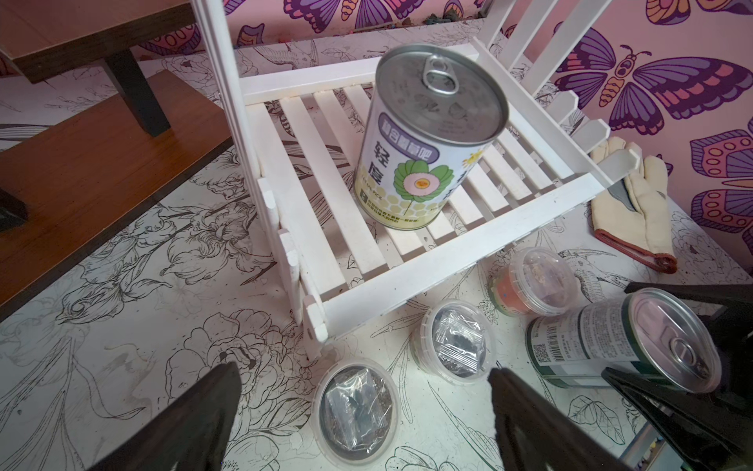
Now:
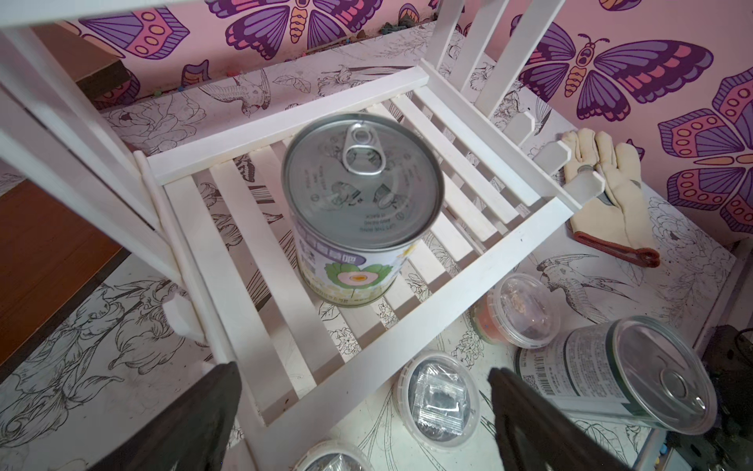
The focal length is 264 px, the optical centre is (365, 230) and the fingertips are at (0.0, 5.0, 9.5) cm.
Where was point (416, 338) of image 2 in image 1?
[455, 260]
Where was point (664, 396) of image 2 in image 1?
[672, 360]
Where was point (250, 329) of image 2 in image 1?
[313, 233]
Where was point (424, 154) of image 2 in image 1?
[490, 88]
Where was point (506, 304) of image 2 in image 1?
[527, 273]
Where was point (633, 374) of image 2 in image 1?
[644, 336]
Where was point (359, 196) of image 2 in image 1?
[437, 106]
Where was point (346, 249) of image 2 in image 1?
[428, 138]
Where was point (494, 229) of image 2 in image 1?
[529, 192]
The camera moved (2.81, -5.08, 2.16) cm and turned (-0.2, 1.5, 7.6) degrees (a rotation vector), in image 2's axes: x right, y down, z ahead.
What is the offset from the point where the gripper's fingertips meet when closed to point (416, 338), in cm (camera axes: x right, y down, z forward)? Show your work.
In image 1: (455, 260)
Lens distortion: small
With the camera's turn undone = (455, 260) rotated by (0.2, -1.5, -7.6) degrees = (450, 247)
Disparity in y = 247 - 338 = -91 px
Pixels from centre = 247 - 230 = 17 px
Depth = (focal length * move down - pixels from centre * move ahead) / disparity = (264 * (-5.08) - 17 * 2.16) / (-91) = (-1341.12 - 36.72) / (-91) = -1377.84 / (-91) = 15.1 cm
Right of the camera: about 3.0 cm
Down from the camera: about 5.8 cm
Offset = (right, down, depth) - fingertips = (3.0, 5.8, 15.1) - (0.0, 5.0, 9.5) = (3.0, 0.8, 5.6) cm
Between the fingers? no
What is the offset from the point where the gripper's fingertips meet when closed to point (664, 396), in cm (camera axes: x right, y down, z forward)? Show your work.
In image 1: (672, 360)
Lens distortion: small
With the camera's turn undone = (672, 360) rotated by (0.2, -1.5, -7.6) degrees = (670, 315)
Disparity in y = 315 - 396 = -81 px
Pixels from centre = 315 - 230 = 85 px
Depth = (focal length * move down - pixels from centre * move ahead) / disparity = (264 * (-5.08) - 85 * 2.16) / (-81) = (-1341.12 - 183.6) / (-81) = -1524.72 / (-81) = 18.8 cm
Right of the camera: about 21.4 cm
Down from the camera: about 11.1 cm
Offset = (right, down, depth) - fingertips = (21.4, 11.1, 18.8) - (0.0, 5.0, 9.5) = (21.4, 6.1, 9.3) cm
Between the fingers? no
